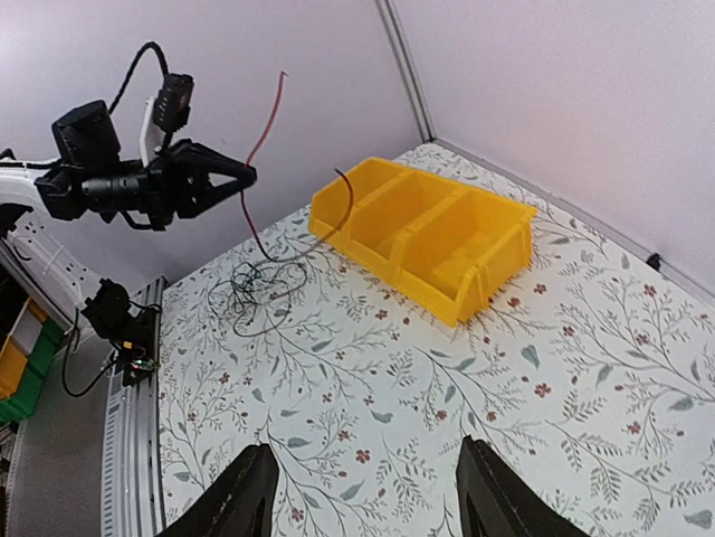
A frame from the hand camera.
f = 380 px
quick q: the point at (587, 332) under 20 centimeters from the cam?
no
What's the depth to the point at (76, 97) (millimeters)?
565 millimeters
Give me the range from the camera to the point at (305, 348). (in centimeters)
51.4 centimeters
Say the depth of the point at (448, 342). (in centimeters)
44.0 centimeters
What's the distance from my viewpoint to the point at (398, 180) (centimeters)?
59.8 centimeters
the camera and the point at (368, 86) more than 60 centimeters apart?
yes
